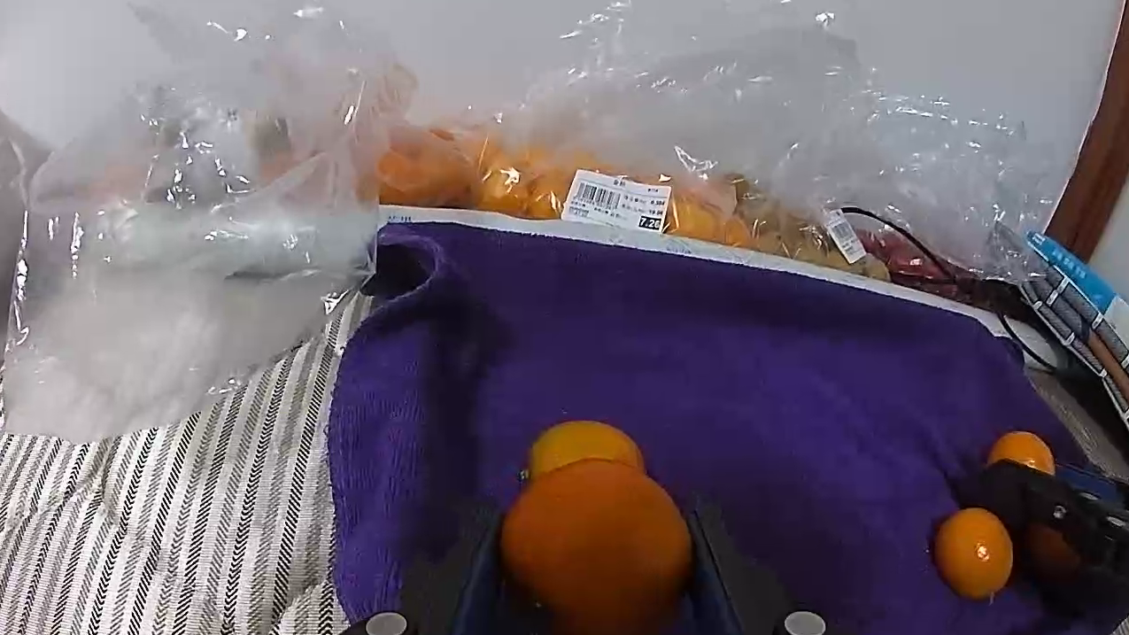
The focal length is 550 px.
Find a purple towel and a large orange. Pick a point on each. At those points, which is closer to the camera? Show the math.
Purple towel: at (689, 369), depth ≈ 23.1 cm
Large orange: at (596, 553), depth ≈ 9.9 cm
Compare the depths: 9.9 < 23.1
Closer: large orange
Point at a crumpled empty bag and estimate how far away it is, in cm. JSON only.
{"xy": [186, 266], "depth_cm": 15.0}
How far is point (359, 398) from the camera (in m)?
0.141
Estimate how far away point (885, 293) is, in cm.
27.5
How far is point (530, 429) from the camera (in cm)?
18.9
